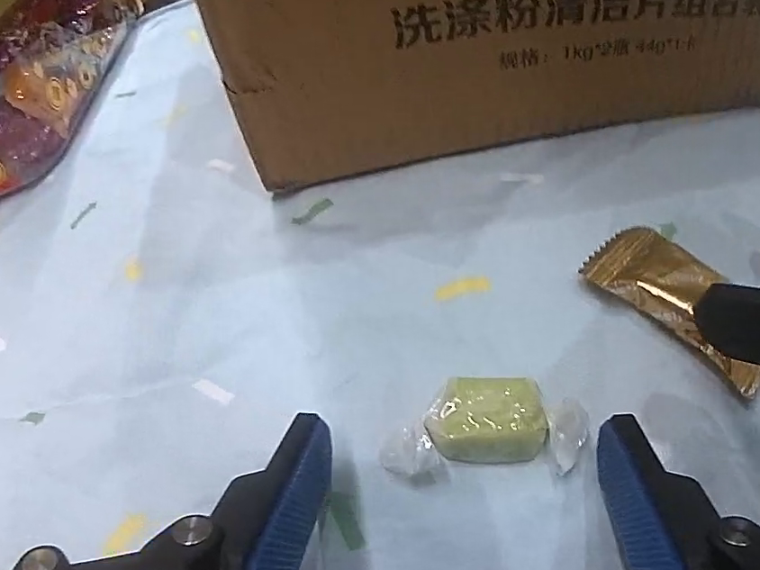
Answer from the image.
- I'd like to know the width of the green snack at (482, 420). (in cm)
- 2.0 centimetres
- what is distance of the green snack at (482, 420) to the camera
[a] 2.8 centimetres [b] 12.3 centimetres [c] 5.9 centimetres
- b
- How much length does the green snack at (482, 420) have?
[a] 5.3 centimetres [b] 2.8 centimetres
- b
